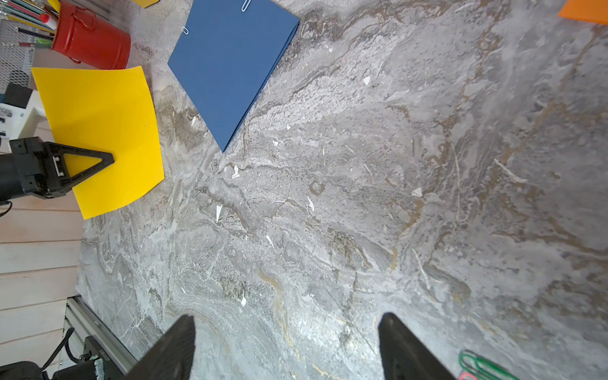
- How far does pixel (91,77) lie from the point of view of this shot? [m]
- Somewhere near 0.358 metres.
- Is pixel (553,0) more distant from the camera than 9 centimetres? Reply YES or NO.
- YES.
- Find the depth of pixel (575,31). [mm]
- It's roughly 137 millimetres from the lens.
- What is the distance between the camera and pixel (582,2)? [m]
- Roughly 0.136 metres from the viewpoint.
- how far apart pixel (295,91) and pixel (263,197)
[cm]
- Best guess: 10.1 centimetres.
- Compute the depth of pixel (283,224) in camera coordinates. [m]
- It's about 0.234 metres away.
